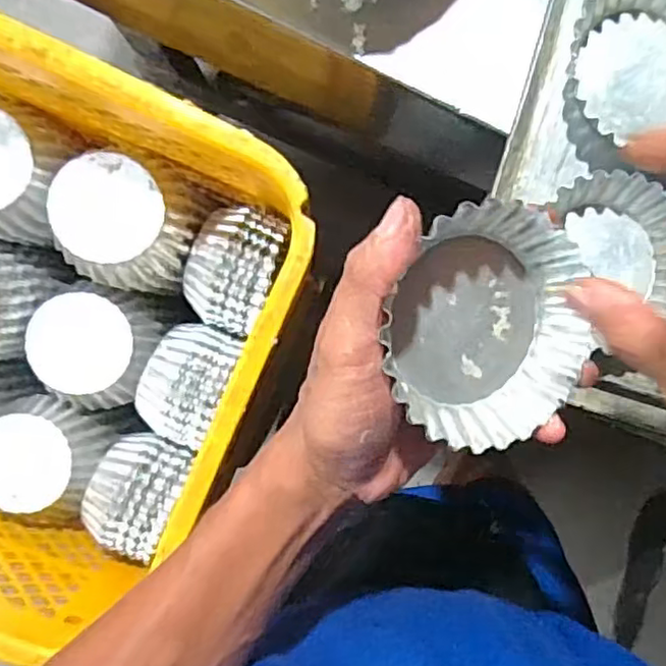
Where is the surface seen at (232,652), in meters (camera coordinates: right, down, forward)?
(-0.044, 0.146, 0.294)

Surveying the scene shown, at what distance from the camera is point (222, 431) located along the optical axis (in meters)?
0.412

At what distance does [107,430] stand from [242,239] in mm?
205

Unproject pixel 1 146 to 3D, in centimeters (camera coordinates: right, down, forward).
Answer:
(-22.8, -12.9, 51.8)

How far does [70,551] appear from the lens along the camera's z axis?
0.547m

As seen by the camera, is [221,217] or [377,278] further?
[221,217]

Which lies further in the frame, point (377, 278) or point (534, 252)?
point (534, 252)

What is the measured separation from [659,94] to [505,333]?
21.7 cm

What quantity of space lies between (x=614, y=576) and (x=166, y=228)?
1.193m

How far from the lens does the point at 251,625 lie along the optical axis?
29.4cm

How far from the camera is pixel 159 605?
28.4 cm

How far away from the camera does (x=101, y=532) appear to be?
20.51 inches

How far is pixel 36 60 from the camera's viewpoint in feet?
1.399

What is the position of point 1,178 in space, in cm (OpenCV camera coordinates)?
(-23.1, -10.7, 52.2)

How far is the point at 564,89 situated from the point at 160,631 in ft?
1.180

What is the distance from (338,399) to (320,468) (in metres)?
0.037

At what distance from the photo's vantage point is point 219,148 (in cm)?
42.4

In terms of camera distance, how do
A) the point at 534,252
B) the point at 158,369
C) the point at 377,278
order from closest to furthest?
the point at 377,278 → the point at 534,252 → the point at 158,369

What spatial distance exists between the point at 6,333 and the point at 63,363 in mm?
55

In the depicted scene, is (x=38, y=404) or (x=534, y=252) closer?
(x=534, y=252)

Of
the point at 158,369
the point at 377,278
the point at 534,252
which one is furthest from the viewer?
the point at 158,369

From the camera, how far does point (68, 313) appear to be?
0.531 m

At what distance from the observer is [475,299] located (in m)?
0.287
